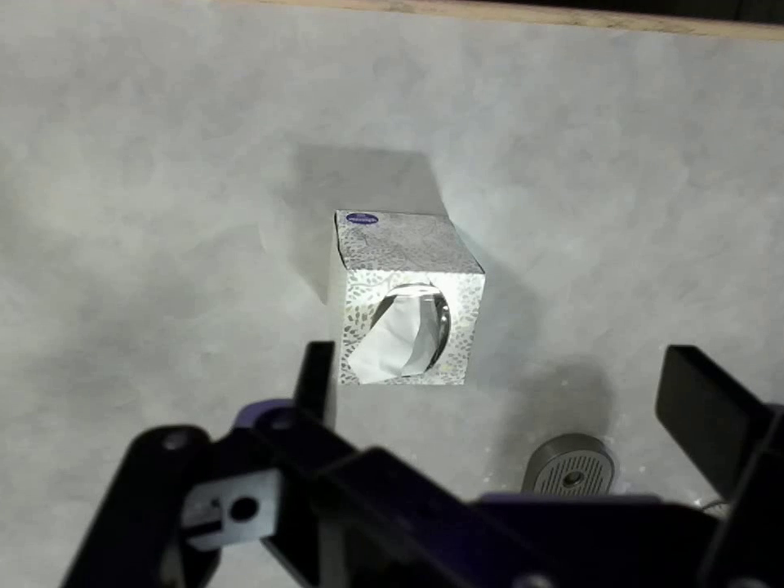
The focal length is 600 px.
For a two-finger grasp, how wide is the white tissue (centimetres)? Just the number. 8.0
